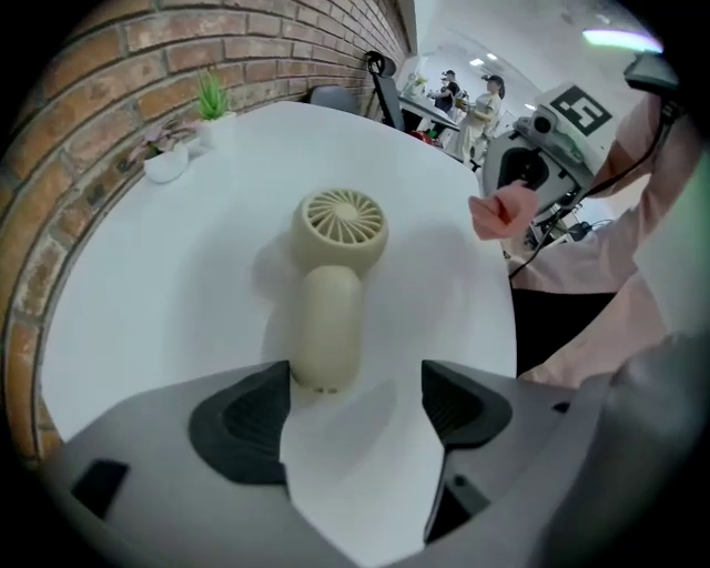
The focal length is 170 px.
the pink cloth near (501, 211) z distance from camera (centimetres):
10.6
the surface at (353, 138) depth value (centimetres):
25.5
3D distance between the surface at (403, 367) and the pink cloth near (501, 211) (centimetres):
15.1
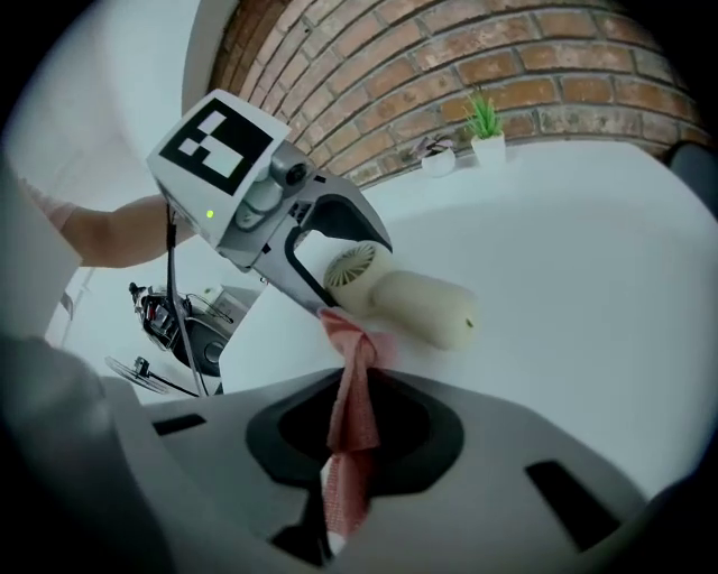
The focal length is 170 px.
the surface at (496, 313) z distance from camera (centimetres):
9.4
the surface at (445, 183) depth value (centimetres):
24.0
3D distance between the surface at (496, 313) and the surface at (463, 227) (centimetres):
10.7
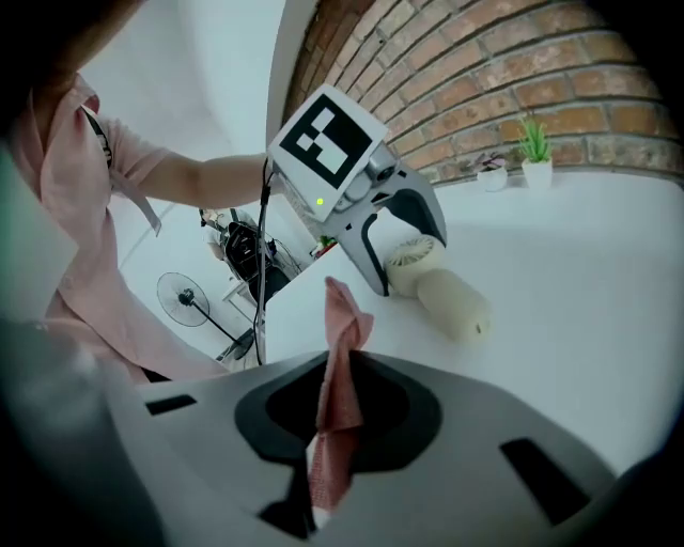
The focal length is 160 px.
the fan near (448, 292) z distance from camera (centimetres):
11.4
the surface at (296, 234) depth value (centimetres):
219.2
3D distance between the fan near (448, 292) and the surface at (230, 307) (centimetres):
271.9
